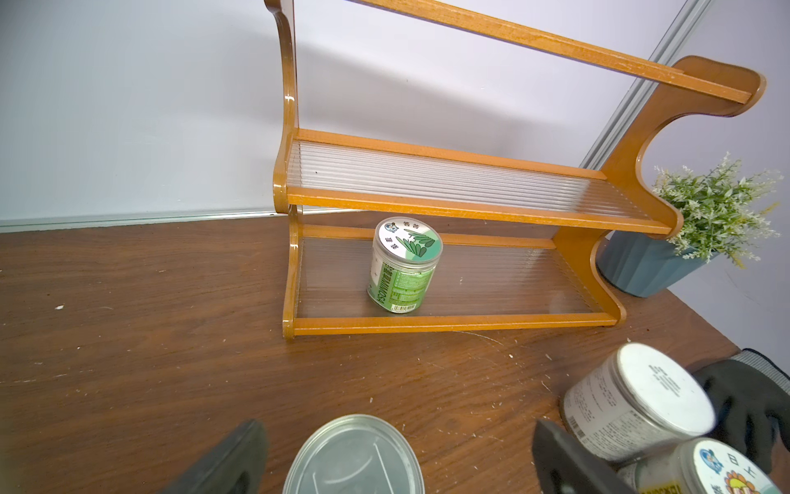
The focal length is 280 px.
1. Approach-axis distance from fingertips to the white-lidded tin located at x=640, y=405, please. In centimetres, please.
Approx. 10.7 cm.
2. How far left or right of the fingertips is the white-lidded tin located at x=640, y=405 in centimetres?
22.0 cm right.
